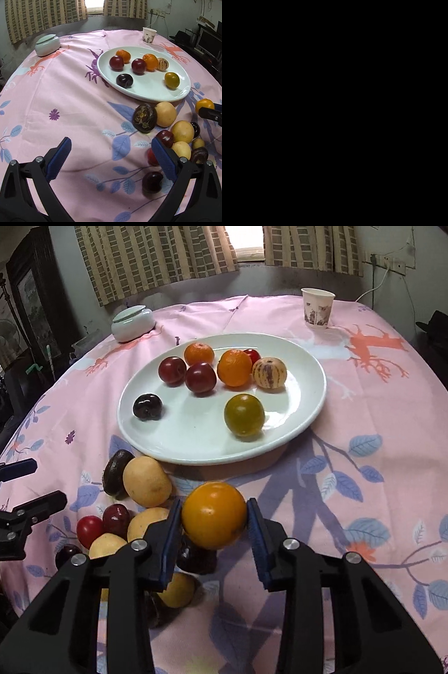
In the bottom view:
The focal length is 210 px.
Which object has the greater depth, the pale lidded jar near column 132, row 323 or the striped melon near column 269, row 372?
The pale lidded jar is more distant.

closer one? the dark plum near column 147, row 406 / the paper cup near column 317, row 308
That would be the dark plum.

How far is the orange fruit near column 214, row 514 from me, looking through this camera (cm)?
Maybe 10.3 centimetres.

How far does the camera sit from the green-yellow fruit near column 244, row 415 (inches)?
Around 7.2 inches.

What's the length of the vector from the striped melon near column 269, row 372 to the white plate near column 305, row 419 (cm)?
About 7.8 centimetres, straight-line.

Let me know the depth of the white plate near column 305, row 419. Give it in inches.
Its depth is about 6.7 inches.

